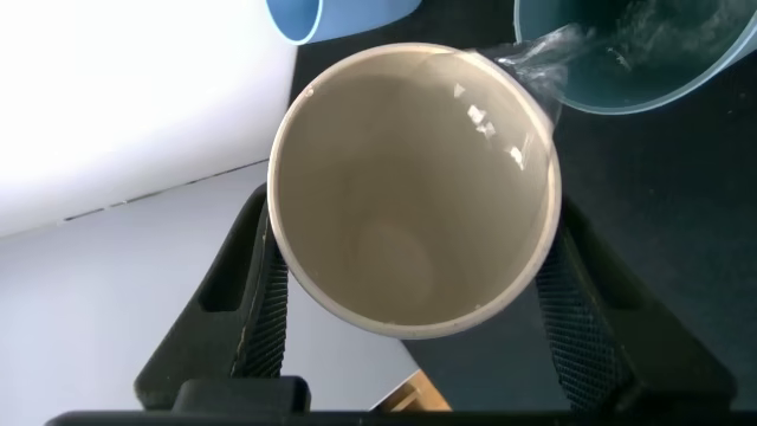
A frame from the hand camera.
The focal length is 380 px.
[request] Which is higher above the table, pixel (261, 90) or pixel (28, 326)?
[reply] Pixel (28, 326).
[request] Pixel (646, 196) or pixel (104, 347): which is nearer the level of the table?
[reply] Pixel (646, 196).
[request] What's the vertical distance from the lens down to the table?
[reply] ~9.4 inches.
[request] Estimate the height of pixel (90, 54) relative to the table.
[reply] ~8.2 inches.
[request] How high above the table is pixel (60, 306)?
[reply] ~12.7 inches.
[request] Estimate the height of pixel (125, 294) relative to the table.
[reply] ~10.3 inches.
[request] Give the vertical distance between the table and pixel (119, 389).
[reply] ~11.8 inches.
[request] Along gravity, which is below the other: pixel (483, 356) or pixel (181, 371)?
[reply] Pixel (483, 356).
